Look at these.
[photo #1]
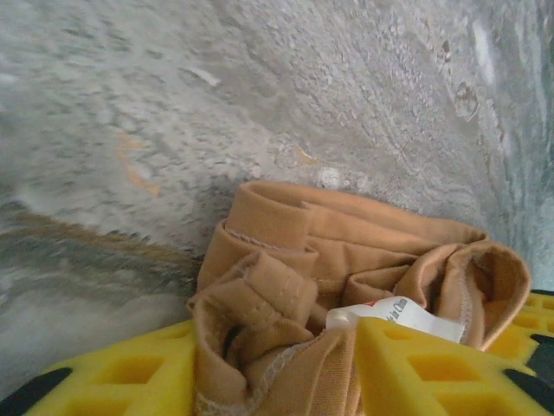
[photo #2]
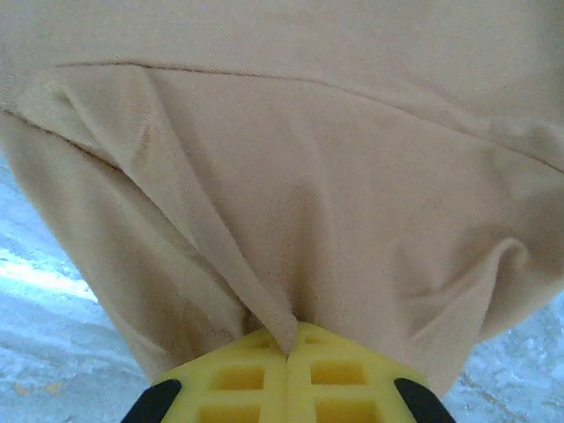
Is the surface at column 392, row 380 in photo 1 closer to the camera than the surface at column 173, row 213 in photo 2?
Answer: Yep.
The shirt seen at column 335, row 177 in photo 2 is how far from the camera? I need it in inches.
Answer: 4.0 in.
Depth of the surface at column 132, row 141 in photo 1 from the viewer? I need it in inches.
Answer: 3.1 in.
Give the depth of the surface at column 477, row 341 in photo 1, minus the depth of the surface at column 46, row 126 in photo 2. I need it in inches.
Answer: 1.9 in.
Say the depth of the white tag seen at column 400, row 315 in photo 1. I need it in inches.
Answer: 4.1 in.
